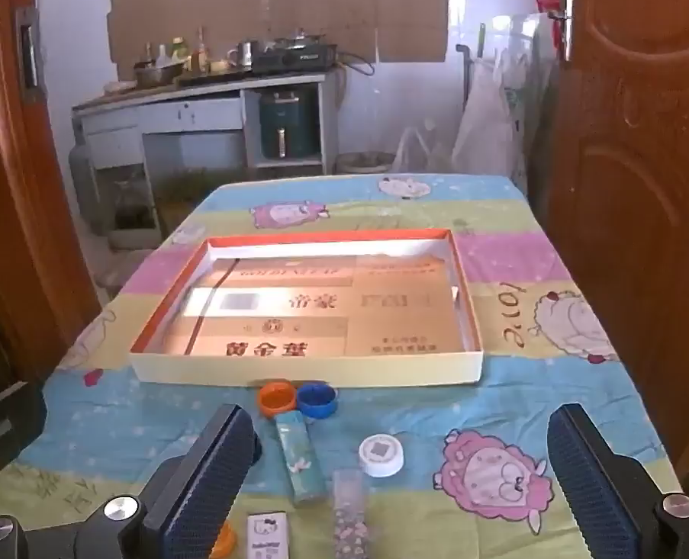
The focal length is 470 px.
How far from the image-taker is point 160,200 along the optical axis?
2107mm

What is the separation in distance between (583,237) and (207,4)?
210.1 centimetres

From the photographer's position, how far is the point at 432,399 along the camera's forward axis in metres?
0.353

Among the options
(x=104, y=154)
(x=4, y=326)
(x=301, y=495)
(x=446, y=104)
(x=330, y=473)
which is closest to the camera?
(x=301, y=495)

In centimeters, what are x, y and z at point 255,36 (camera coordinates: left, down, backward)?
(47.7, -120.5, -211.5)

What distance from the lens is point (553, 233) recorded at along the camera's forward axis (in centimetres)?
121.1

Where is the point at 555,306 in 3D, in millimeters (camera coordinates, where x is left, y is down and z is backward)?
(-214, 28, -446)

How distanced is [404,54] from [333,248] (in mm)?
1875

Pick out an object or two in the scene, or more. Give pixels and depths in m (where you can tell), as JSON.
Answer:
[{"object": "teal stick box", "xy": [301, 457], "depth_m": 0.304}, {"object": "clear patterned stick", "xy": [352, 530]}, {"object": "open wooden door", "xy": [679, 67], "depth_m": 0.538}]

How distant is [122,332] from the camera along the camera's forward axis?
463 mm

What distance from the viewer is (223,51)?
2.159 meters

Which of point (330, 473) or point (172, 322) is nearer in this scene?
point (330, 473)

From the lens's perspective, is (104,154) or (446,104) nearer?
(104,154)

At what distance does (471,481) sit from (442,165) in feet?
4.897

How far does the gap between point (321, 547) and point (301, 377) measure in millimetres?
149

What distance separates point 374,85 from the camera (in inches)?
84.09

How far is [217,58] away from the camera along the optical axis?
7.145 ft

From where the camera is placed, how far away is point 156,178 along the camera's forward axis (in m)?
2.055
